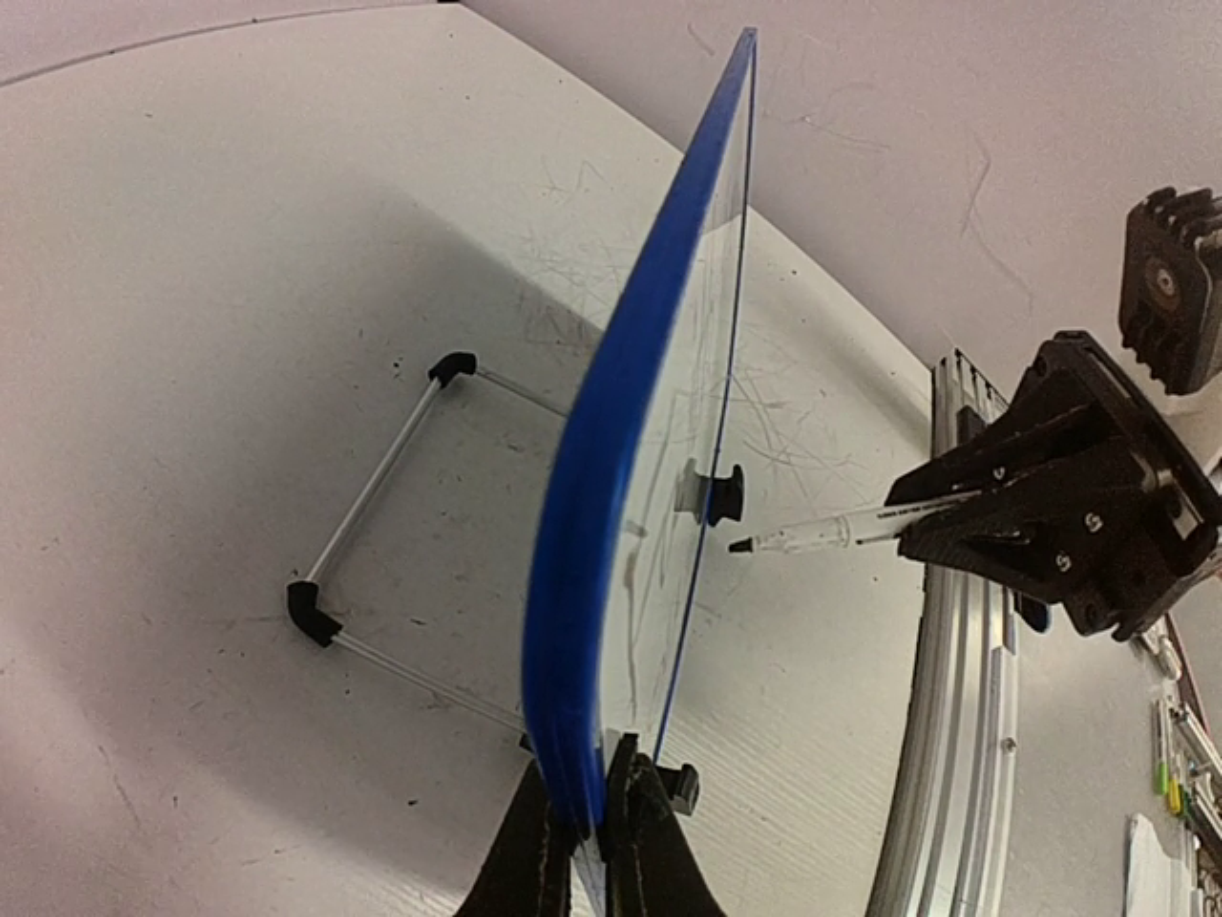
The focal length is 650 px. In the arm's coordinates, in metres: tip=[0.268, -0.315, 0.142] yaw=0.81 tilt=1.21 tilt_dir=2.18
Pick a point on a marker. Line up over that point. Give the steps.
Marker: at (863, 526)
Spot straight below the gripper: (404, 838)
Gap right in the picture ~ 0.087 m
Gap up in the picture ~ 0.076 m
Picture right, in the arm's axes = (cos(yaw), sin(yaw)) = (cos(0.81), sin(0.81)) = (0.689, 0.724)
Picture up, in the arm's axes = (-sin(yaw), cos(yaw)) = (-0.724, 0.689)
Move = gap right * picture right + gap up * picture up = 0.087 * (0.689, 0.724) + 0.076 * (-0.724, 0.689) = (0.005, 0.115) m
New position = tip + move = (0.268, -0.315) + (0.005, 0.115) = (0.273, -0.200) m
Distance to move = sqrt(0.005**2 + 0.115**2) = 0.115 m
Already lined up (within 0.02 m)? 0.115 >= 0.02, so no
